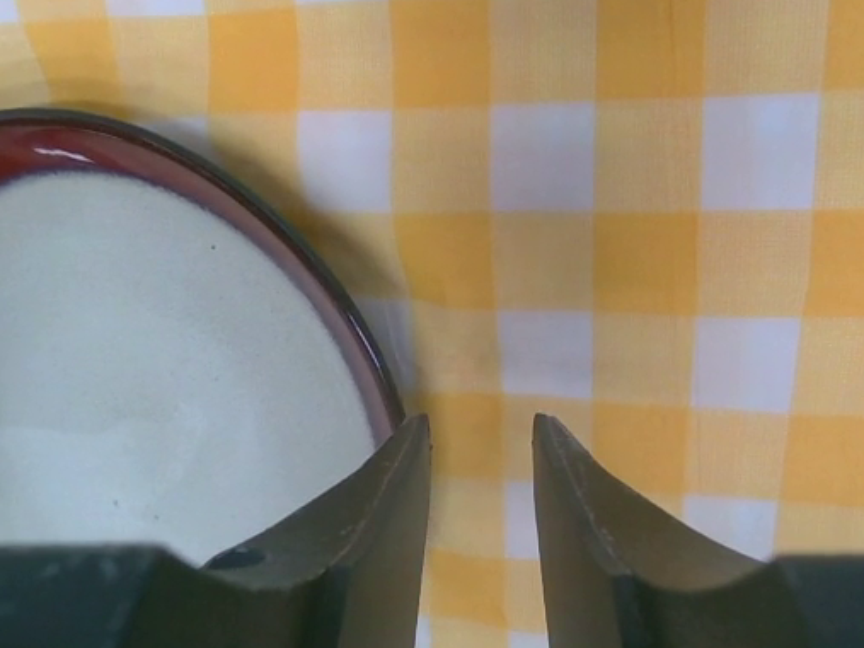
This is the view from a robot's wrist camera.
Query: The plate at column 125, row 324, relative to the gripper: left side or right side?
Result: left
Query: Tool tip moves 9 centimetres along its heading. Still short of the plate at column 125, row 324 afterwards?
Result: no
